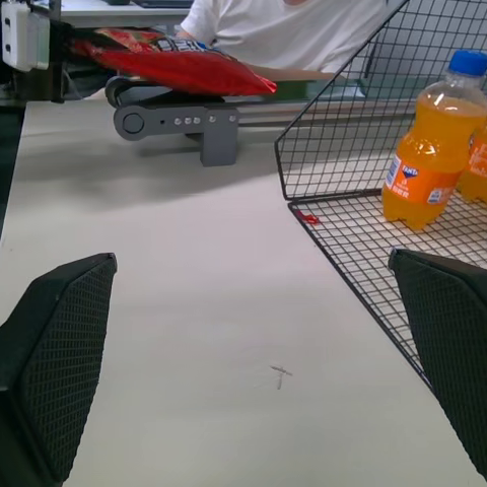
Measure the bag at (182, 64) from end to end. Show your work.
True size ≈ 20.4 cm
Opposite edges: (86, 34), (272, 92)
Size in the image = √((272 − 86)² + (92 − 34)²) = 195 px
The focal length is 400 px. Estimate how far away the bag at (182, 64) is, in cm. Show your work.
Distance from the camera = focal length × true size / size in the image = 400 × 20.4 / 195 = 41.8 cm
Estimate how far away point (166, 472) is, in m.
0.201
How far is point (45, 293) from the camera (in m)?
0.073
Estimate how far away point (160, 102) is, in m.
0.440
